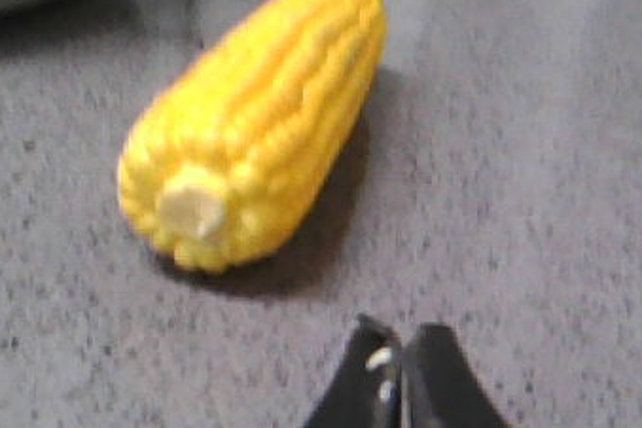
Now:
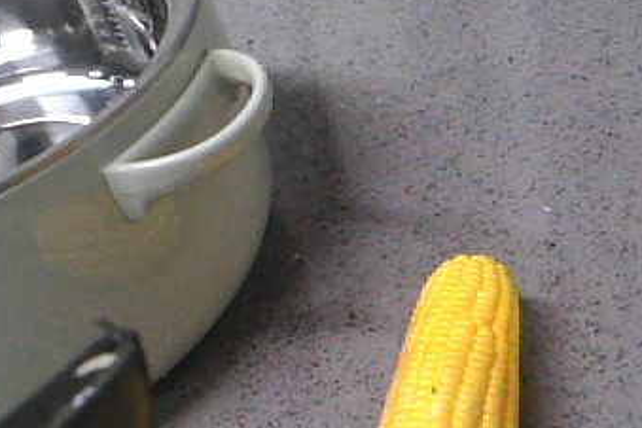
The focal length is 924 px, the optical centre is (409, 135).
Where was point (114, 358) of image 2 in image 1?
on the gripper
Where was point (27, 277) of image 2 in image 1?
out of view
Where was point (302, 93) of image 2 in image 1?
out of view
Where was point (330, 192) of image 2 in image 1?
out of view
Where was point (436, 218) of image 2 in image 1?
hidden
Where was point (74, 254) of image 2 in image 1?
out of view
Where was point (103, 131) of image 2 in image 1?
out of view
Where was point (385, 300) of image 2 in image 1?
hidden
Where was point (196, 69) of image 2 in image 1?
out of view
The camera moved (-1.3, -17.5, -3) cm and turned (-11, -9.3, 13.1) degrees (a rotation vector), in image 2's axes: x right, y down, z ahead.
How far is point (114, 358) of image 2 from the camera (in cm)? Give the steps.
Match in image 1: it moves with the camera, so can't triangulate
Estimated depth ≈ 10.6 cm
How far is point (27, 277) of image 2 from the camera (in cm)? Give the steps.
Match in image 1: out of view, so can't triangulate
Estimated depth ≈ 30.7 cm
